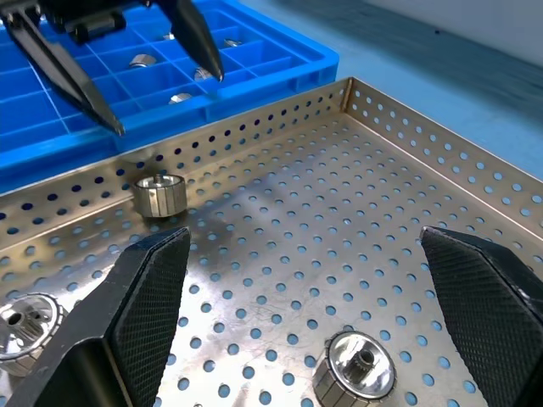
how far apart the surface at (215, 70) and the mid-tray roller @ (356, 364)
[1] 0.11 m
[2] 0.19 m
2

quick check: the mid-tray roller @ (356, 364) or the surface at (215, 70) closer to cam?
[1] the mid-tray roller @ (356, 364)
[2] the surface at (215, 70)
1

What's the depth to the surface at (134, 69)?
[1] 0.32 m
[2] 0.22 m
1

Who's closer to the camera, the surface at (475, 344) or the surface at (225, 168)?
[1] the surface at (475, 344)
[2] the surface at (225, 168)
1

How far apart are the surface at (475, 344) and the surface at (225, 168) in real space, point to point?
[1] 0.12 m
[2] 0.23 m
2

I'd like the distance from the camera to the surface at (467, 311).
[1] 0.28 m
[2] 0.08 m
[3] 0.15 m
2

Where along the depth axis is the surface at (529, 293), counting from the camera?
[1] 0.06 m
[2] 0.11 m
1

